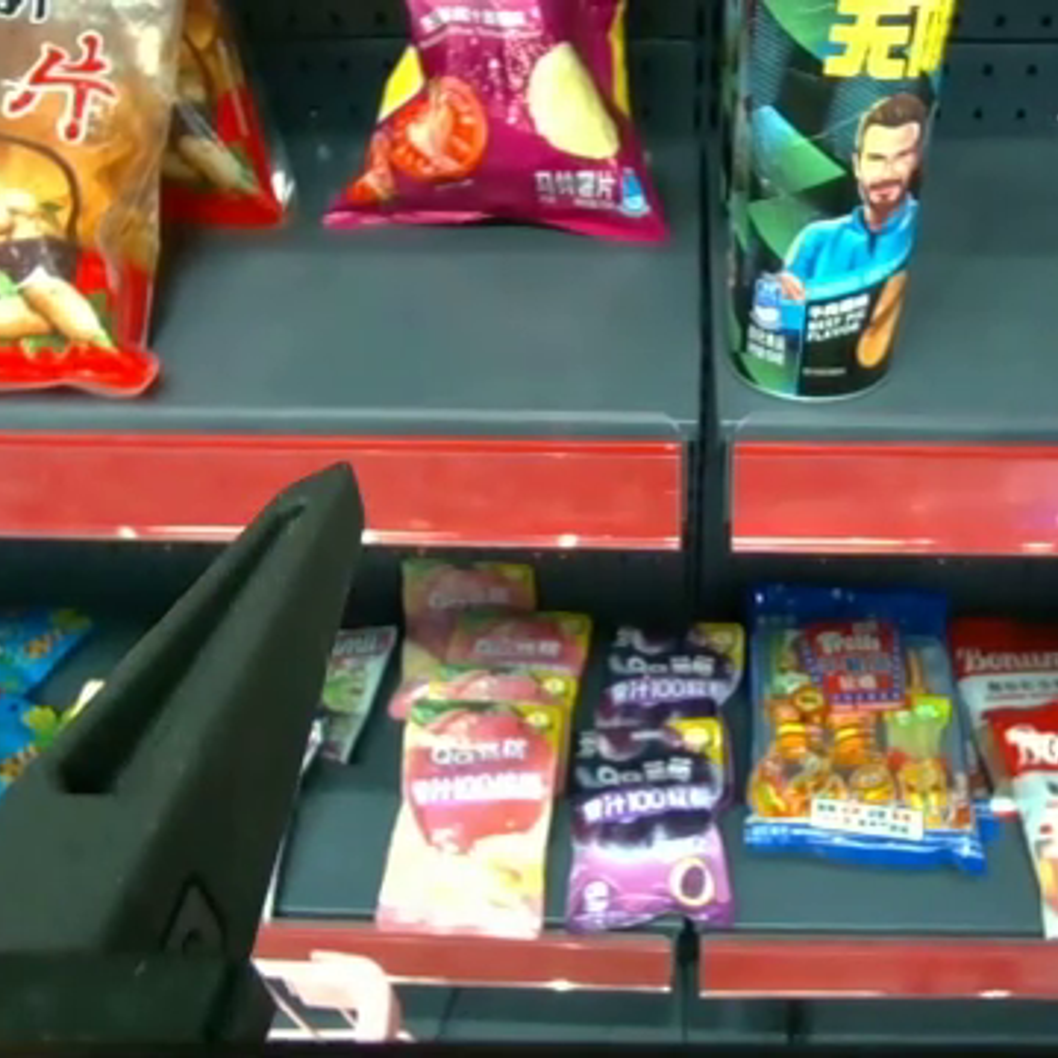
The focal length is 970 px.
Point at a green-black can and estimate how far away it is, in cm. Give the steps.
Pixel: (827, 192)
Edge pixels: (730, 199), (918, 199)
Size in pixels = 918 - 730 = 188 px
True size ≈ 6.4 cm
Depth = focal length · true size / size in pixels = 970 · 6.4 / 188 = 33.0 cm
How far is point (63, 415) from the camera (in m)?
0.36
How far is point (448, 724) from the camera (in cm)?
71.7
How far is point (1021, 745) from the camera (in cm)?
70.0
